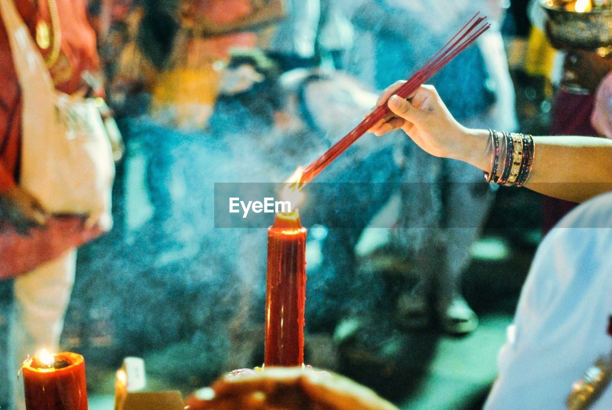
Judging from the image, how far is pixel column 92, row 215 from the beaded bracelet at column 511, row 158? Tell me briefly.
About 91 cm, straight-line.
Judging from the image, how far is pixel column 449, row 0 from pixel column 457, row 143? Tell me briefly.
About 68 cm, straight-line.
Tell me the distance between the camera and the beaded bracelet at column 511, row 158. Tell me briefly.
Approximately 123 cm.
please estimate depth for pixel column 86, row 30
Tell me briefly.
It's 171 cm away.
